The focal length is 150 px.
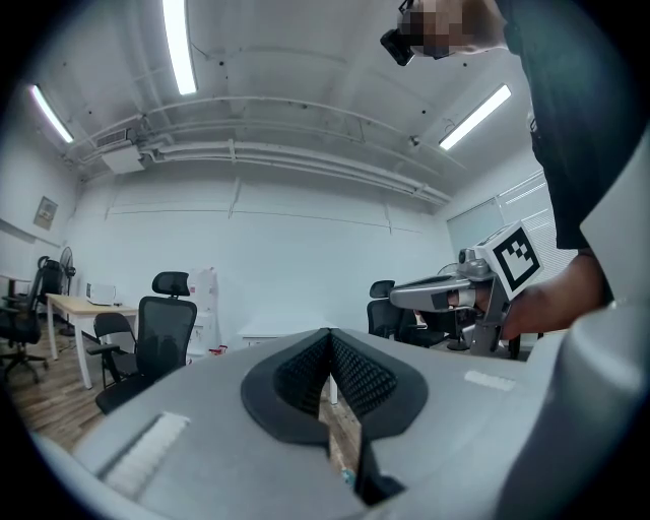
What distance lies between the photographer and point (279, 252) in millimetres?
1865

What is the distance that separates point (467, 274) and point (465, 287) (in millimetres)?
43

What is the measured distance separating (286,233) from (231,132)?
1965 mm

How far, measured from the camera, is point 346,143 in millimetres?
2240

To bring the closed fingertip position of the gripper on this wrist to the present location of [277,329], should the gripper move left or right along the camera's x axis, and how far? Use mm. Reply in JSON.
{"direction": "left", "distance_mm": 468}

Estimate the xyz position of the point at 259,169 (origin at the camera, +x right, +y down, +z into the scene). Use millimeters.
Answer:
(-1044, -1376, 2064)

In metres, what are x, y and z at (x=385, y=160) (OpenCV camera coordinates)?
(1.120, -1.865, 2.553)

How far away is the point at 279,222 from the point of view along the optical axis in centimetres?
195.2

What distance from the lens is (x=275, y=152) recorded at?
1643 mm

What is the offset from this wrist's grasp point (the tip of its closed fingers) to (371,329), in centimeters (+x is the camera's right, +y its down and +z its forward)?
(42.2, 64.7, 127.3)

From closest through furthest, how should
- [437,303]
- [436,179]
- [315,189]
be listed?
[437,303], [315,189], [436,179]

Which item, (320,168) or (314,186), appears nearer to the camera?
(320,168)

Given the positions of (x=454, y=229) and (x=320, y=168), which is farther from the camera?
(x=454, y=229)

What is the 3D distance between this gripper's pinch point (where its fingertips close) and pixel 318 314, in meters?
1.835

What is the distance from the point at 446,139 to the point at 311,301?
8.945ft

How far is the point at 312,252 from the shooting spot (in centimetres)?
198.5

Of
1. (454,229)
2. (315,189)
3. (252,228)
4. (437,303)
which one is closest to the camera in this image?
(437,303)

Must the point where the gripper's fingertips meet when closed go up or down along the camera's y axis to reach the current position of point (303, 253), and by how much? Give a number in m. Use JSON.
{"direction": "up", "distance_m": 0.111}

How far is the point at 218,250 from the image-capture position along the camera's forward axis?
1654 mm

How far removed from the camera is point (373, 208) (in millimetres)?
2470

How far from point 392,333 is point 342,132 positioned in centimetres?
289.8

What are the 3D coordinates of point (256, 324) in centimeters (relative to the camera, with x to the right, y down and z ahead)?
(-75.3, 71.3, 147.7)

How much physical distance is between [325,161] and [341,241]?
1.099 m

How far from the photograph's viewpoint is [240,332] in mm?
1123

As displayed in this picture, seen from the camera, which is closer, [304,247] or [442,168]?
[304,247]

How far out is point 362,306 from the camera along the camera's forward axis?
78.74 inches

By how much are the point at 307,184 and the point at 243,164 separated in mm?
1084
